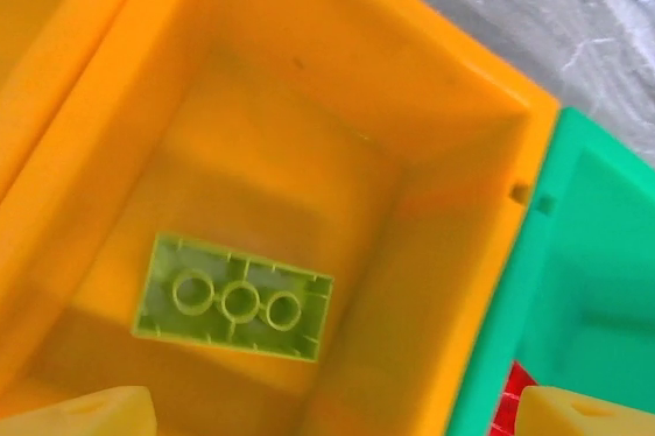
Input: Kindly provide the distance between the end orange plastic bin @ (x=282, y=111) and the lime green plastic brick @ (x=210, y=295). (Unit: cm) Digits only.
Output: 8.4
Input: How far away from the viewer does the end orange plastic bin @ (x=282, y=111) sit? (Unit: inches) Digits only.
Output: 7.5
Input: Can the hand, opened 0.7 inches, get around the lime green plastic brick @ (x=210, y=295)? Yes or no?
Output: no
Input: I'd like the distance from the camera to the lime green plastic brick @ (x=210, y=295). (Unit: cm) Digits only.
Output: 15.3
